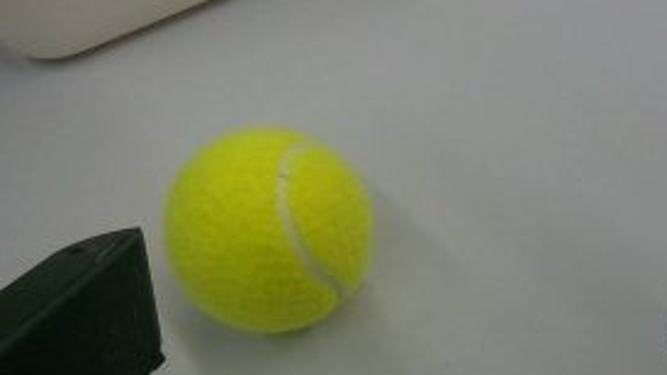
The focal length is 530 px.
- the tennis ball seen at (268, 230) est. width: 0.062m.
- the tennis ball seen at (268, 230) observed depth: 0.146m.
